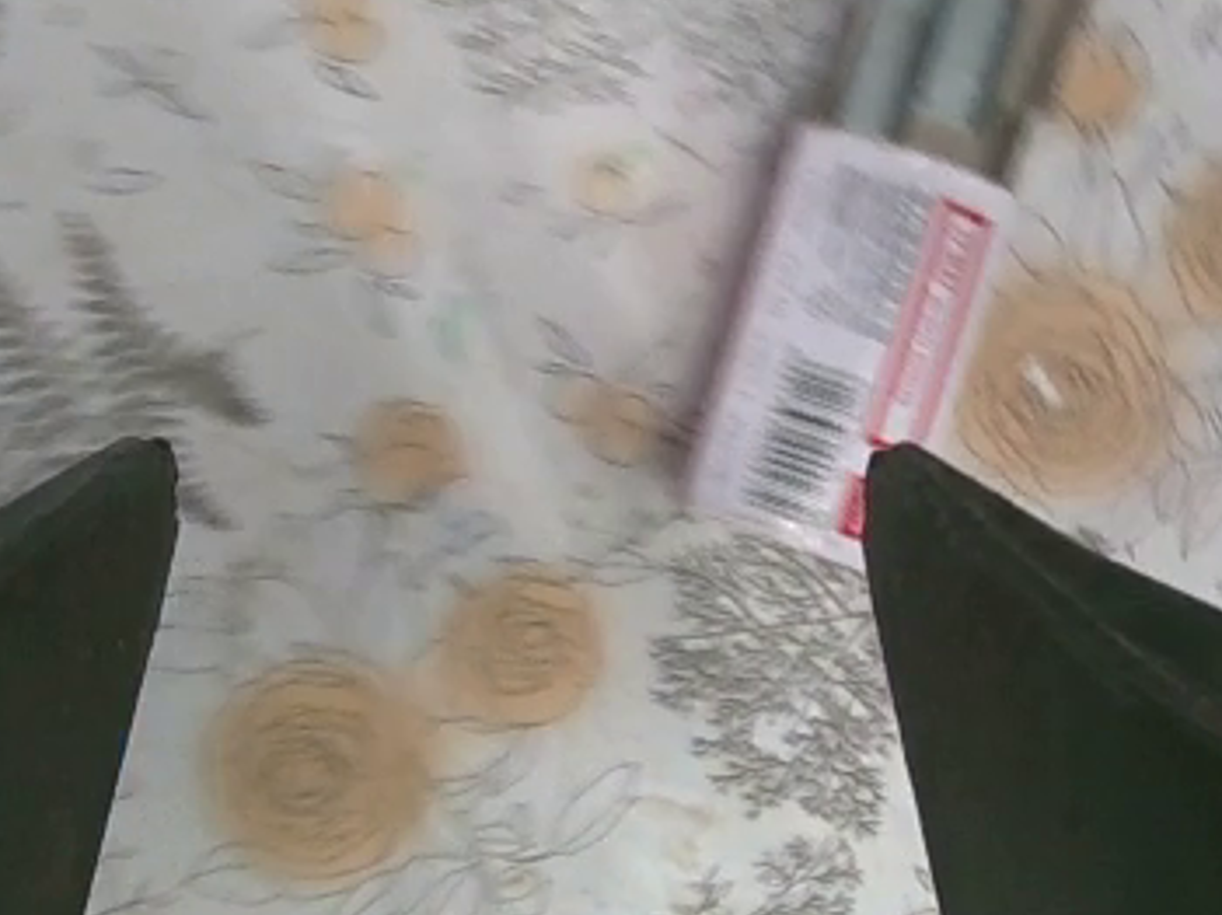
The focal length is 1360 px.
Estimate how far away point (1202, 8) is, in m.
0.245
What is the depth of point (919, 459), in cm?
13.8
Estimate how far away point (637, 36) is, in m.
0.241
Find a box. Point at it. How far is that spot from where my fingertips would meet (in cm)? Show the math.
Where the fingertips would meet: at (511, 472), depth ≈ 14.9 cm
Box: at (867, 281), depth ≈ 22.3 cm
Forward = object depth − fingertip depth = 22.3 − 14.9 = 7.4 cm
Right of the fingertips ≈ 5.7 cm
Down from the fingertips ≈ -2.2 cm
Total distance = √(forward² + right² + down²) = √(7.4² + 5.7² + (-2.2)²) = 9.6 cm
